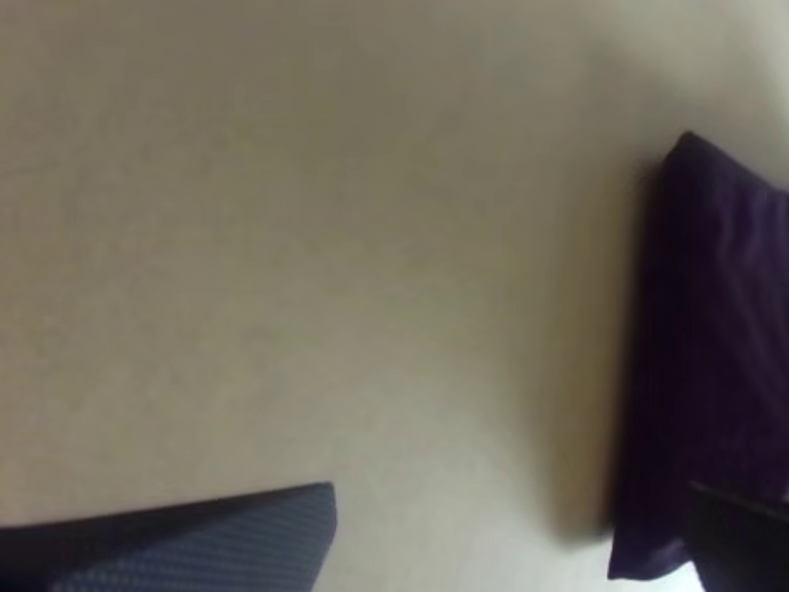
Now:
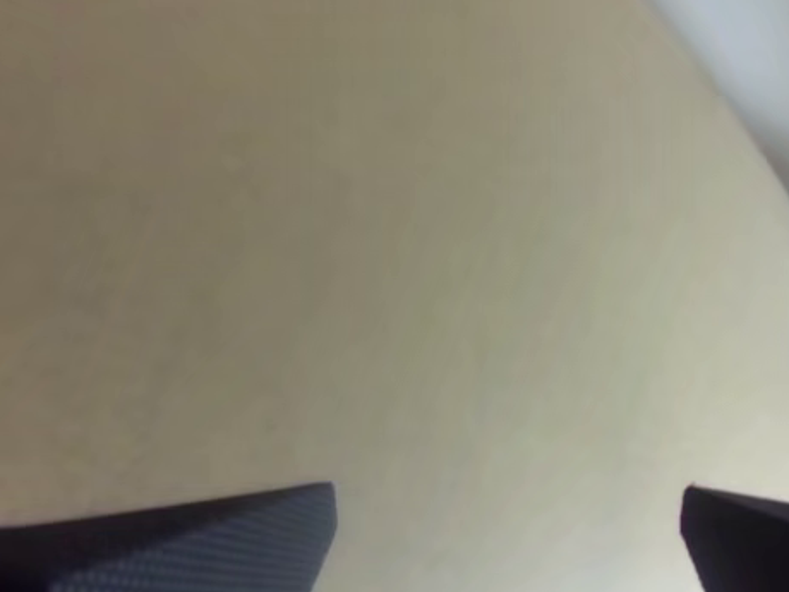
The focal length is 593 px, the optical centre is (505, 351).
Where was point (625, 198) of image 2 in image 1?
[526, 55]
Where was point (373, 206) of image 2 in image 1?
[31, 195]
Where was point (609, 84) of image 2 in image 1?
out of view
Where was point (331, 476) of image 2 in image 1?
hidden
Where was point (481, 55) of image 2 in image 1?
out of view
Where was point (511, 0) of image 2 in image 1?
out of view
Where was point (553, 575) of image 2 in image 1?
out of view
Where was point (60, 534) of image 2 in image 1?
on the gripper
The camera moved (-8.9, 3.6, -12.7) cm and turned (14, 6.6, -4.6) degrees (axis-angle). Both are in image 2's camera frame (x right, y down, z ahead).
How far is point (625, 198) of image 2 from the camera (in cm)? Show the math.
In image 1: (526, 55)
Lens distortion: too large to triangulate
Depth by eye: about 37.3 cm
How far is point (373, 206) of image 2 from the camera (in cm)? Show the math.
In image 1: (31, 195)
Lens distortion: too large to triangulate
Depth by eye: about 24.4 cm
